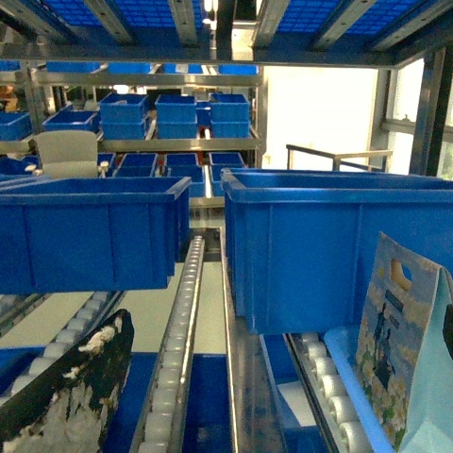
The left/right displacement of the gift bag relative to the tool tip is 4.0 inches right.
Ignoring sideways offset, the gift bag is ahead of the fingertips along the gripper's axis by 4.5 inches.
